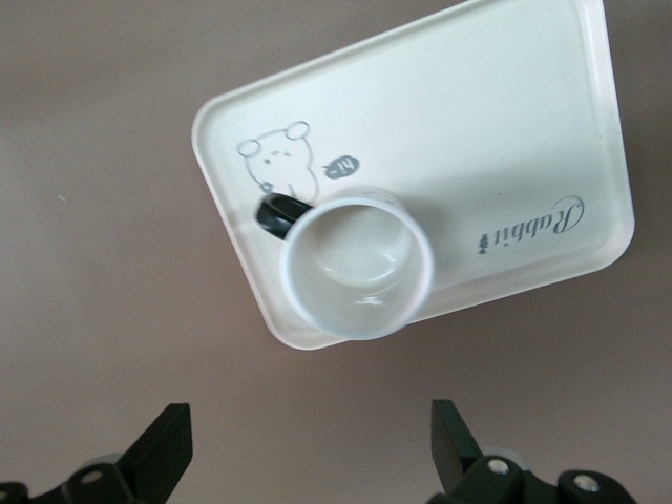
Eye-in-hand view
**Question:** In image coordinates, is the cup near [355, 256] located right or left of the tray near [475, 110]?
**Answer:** left

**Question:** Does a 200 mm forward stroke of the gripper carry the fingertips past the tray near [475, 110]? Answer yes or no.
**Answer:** yes

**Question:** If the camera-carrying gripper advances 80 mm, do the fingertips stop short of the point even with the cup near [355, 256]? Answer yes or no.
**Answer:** yes

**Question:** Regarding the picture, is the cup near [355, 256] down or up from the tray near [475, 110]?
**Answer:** down

